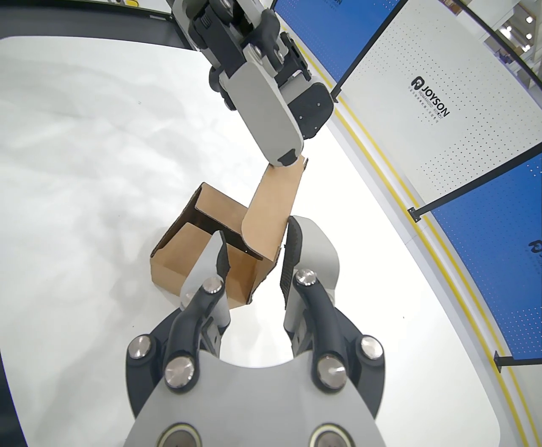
Prompt: How far back from the spot at pixel (437, 108) is the spot at pixel (387, 122) along the optical axis, in millimetres? Reply in plain English.
Response: The additional distance from the camera to the spot at pixel (387, 122), beyond the spot at pixel (437, 108), is 312 mm.

Prompt: What's the z-distance of the spot at pixel (206, 75) from the camera, in millimetres? Reply in plain English.
Response: In camera coordinates, the spot at pixel (206, 75) has a depth of 388 mm.

Prompt: Tell me the distance from the viewpoint to the spot at pixel (342, 186). Answer in millimetres. Reply in plain English.
Response: The spot at pixel (342, 186) sits 424 mm from the camera.

Prompt: Give me the range from the camera to the spot at pixel (359, 44). Answer in millimetres. Reply in plain English.
Response: The spot at pixel (359, 44) has a depth from the camera of 1674 mm.

Prompt: Give me the range from the camera to the spot at pixel (402, 365). Answer in millimetres. Reply in plain English.
Response: The scene depth at the spot at pixel (402, 365) is 308 mm.

